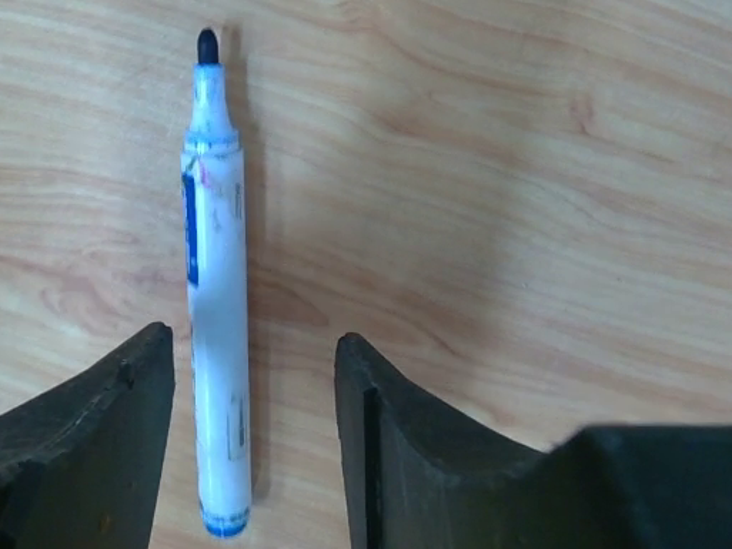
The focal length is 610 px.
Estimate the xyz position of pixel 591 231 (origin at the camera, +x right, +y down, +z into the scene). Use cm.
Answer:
(5.1, -1.0, 14.9)

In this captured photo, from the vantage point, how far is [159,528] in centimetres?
19.5

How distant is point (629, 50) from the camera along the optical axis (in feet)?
0.439

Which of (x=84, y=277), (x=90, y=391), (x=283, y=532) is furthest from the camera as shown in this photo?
(x=283, y=532)

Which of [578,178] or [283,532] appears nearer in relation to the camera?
[578,178]

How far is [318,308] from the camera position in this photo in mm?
161

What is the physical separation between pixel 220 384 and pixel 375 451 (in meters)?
0.076

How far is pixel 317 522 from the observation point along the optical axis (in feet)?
0.616

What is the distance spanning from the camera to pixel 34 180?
152 millimetres

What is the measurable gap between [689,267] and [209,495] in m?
0.135

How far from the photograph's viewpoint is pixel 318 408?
0.172 meters

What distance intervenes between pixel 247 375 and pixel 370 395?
7.2 centimetres

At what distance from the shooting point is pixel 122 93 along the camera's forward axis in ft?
0.467

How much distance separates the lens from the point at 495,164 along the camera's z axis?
0.144 meters

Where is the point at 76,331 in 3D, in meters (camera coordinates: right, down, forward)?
(-0.085, 0.017, 0.169)

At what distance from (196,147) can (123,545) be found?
0.275 feet

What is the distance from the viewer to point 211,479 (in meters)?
0.166

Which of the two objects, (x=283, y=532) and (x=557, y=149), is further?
(x=283, y=532)

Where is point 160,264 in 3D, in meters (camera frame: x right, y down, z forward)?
(-0.055, -0.003, 0.159)

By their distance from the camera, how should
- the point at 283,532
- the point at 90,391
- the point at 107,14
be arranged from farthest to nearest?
the point at 283,532 → the point at 107,14 → the point at 90,391

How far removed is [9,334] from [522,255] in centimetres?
14.7

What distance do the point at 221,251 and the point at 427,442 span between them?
82 millimetres
